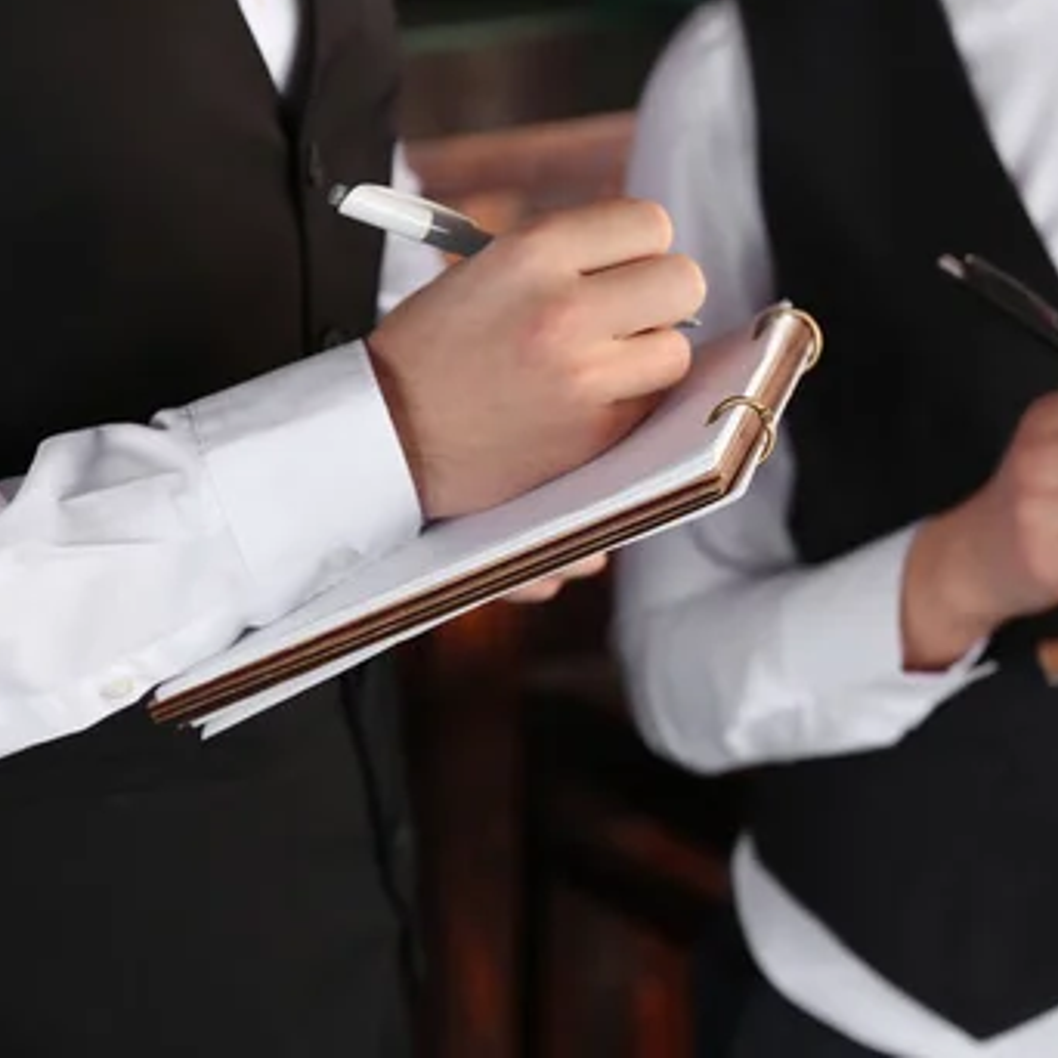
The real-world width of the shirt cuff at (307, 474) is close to 0.07m.
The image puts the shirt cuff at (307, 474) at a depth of 1.46m.
